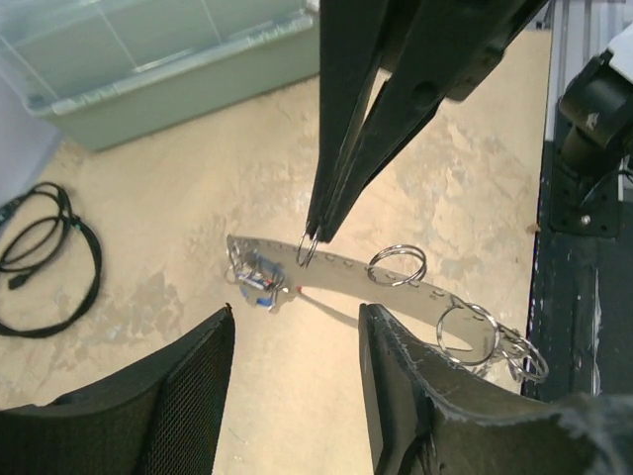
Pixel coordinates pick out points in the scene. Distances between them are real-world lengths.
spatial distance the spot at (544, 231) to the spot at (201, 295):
41 cm
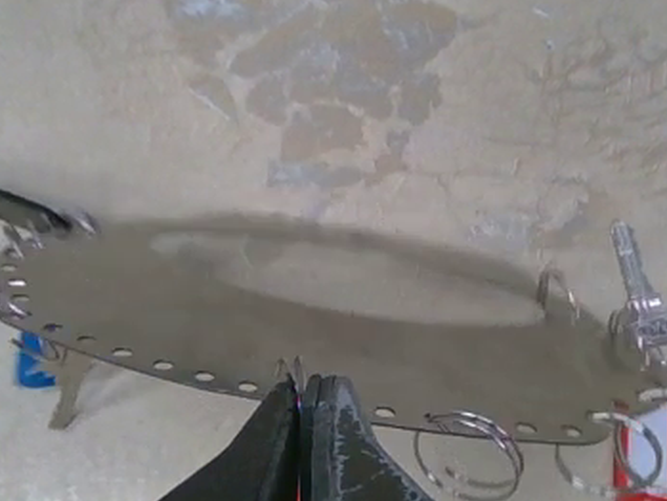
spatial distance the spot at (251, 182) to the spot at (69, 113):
7 cm
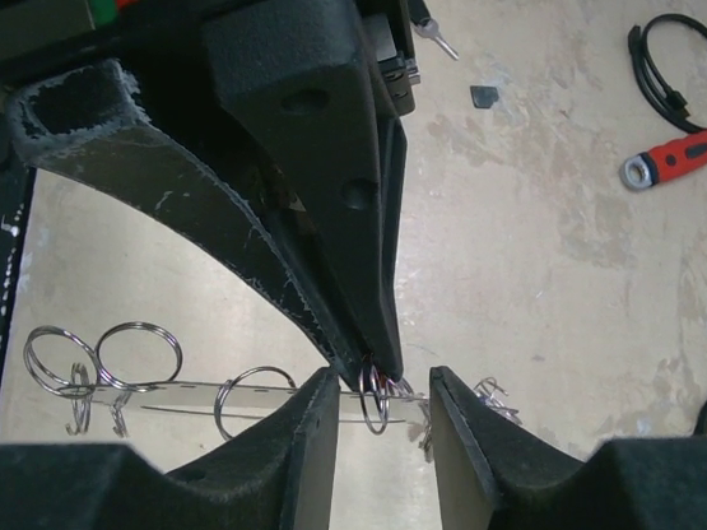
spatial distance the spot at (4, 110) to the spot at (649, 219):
54 cm
